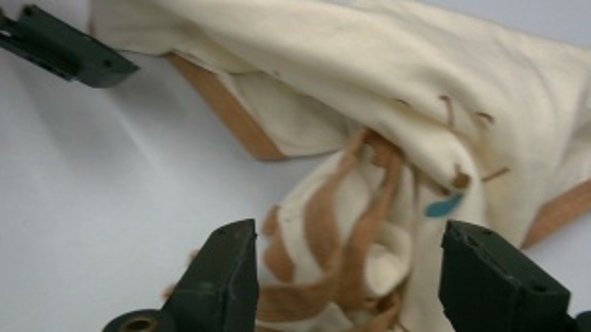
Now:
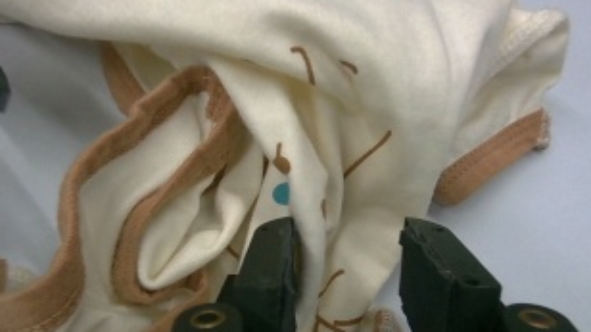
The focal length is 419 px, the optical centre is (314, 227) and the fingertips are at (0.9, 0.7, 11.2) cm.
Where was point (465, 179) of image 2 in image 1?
[537, 227]
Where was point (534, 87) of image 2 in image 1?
out of view
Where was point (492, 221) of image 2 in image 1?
[555, 266]
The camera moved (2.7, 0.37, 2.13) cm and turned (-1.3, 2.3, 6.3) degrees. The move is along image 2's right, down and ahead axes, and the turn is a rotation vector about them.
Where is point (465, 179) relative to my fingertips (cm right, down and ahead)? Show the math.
Same point in image 1: (537, 227)
Lens distortion: small
With the camera's turn undone = (537, 227) rotated by (1.3, -2.3, -6.3) degrees = (514, 195)
Shift in x = 514 − 465 = 49 px
Pixels from centre = 514 − 314 = 200 px
Depth = (focal length × move right − pixels from centre × move ahead) / shift = (419 × 2.7 − 200 × 2.13) / 49 = (1131.3 − 426) / 49 = 705.3 / 49 = 14.4 cm
Right of the camera = (x − centre x) × depth / focal length = (465 − 314) × 14.4 / 419 = 5.2 cm
Down from the camera = (y − centre y) × depth / focal length = (179 − 227) × 14.4 / 419 = -1.6 cm
From the fingertips = (right, down, depth) − fingertips = (5.2, -1.6, 14.4) − (0.9, 0.7, 11.2) = (4.3, -2.3, 3.2) cm
Between the fingers? no
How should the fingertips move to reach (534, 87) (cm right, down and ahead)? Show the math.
Same point in image 1: out of view, so can't triangulate
Depth by eye ≈ 14.1 cm
Right of the camera = (x − centre x) × depth / focal length = (534 − 314) × 14.1 / 419 = 7.4 cm
Down from the camera = (y − centre y) × depth / focal length = (87 − 227) × 14.1 / 419 = -4.7 cm
From the fingertips = (right, down, depth) − fingertips = (7.4, -4.7, 14.1) − (0.9, 0.7, 11.2) = (6.5, -5.4, 2.9) cm
Between the fingers? no
